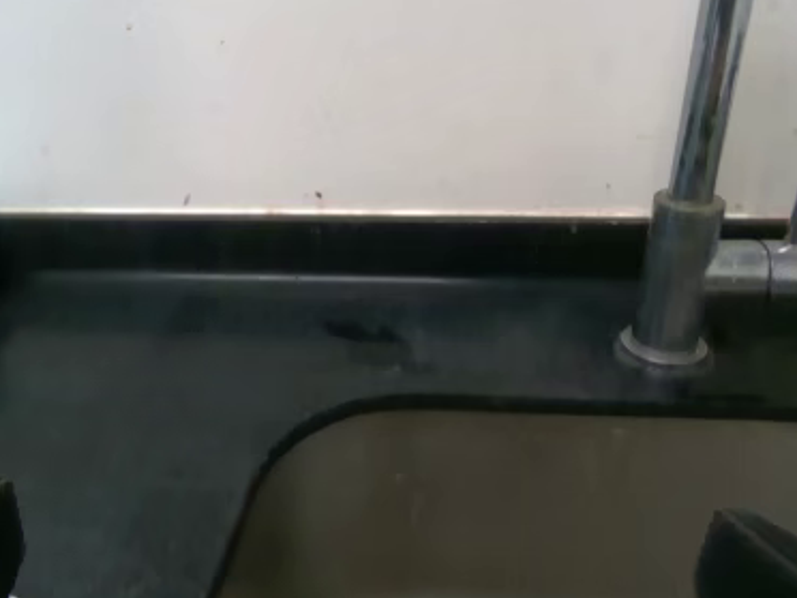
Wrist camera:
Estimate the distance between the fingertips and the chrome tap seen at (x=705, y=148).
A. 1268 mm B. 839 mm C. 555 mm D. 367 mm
D
